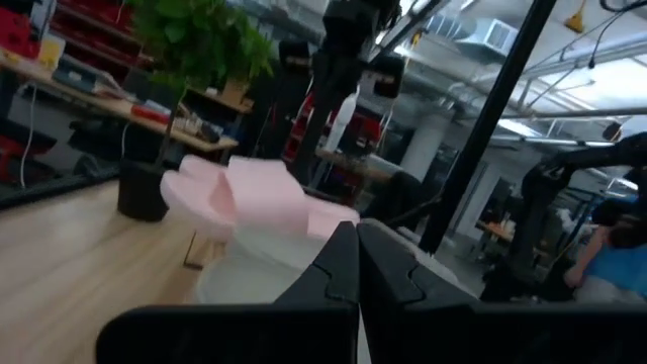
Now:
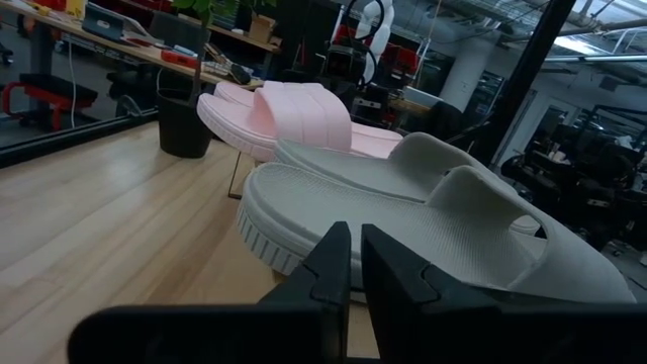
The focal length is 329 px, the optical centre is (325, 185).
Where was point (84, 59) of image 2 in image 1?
[48, 103]
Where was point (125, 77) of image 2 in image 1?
[90, 127]
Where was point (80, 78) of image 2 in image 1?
[39, 124]
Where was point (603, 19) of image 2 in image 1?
[536, 109]
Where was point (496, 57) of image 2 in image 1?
[452, 132]
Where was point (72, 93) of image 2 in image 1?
[27, 140]
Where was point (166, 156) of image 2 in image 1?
[122, 218]
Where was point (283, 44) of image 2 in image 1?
[255, 107]
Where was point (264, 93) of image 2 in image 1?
[227, 174]
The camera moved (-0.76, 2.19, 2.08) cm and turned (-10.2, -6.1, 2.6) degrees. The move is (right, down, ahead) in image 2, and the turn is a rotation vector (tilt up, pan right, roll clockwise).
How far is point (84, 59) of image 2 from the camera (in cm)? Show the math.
Same point in image 1: (48, 103)
Lens distortion: small
With the camera's turn undone = (48, 103) rotated by (10.2, 6.1, -2.6) degrees = (85, 59)
Disparity in x = 85 - 84 = 1 px, too small to triangulate
Depth by eye ≈ 302.4 cm
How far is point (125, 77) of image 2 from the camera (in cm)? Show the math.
Same point in image 1: (90, 127)
Lens distortion: small
With the camera's turn undone = (90, 127) rotated by (10.2, 6.1, -2.6) degrees = (127, 80)
Disparity in y = 80 - 77 = 3 px, too small to triangulate
Depth by eye ≈ 255.5 cm
